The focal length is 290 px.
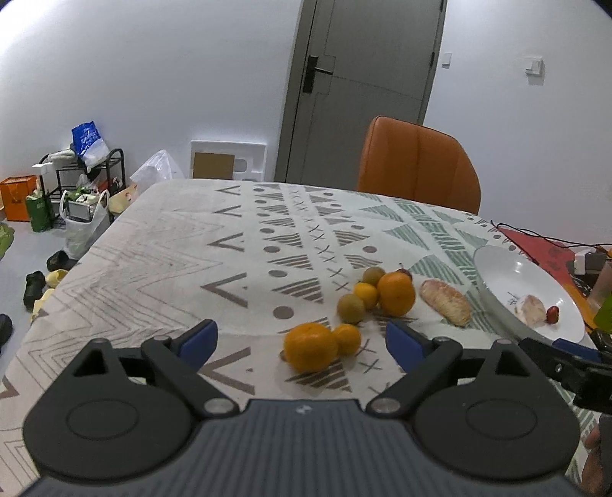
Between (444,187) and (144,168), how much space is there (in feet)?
4.774

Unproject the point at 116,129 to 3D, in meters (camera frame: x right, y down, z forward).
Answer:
(-1.167, -0.790, 1.369)

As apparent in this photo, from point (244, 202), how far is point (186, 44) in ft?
4.799

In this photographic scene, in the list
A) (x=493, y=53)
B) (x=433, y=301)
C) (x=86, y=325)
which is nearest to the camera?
(x=86, y=325)

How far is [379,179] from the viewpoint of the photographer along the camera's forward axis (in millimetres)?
718

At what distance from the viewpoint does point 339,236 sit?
14.43 inches

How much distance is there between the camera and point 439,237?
0.432m

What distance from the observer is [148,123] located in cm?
140.3

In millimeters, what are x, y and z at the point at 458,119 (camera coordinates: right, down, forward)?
(854, -746, 1268)

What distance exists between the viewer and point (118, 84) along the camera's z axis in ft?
3.983

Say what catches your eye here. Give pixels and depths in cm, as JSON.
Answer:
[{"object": "white plate", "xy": [501, 264], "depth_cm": 36.0}, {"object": "orange chair", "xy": [417, 168], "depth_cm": 81.8}, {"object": "grey door", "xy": [363, 88], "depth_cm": 146.9}]

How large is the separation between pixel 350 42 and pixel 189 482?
1823mm

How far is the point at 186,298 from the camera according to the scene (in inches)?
9.32

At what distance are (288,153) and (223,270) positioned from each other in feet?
4.945

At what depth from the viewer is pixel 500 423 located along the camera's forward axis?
0.044 m

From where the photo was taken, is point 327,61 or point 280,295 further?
point 327,61

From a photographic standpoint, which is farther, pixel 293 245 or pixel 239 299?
pixel 293 245

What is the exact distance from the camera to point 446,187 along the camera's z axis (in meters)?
0.836
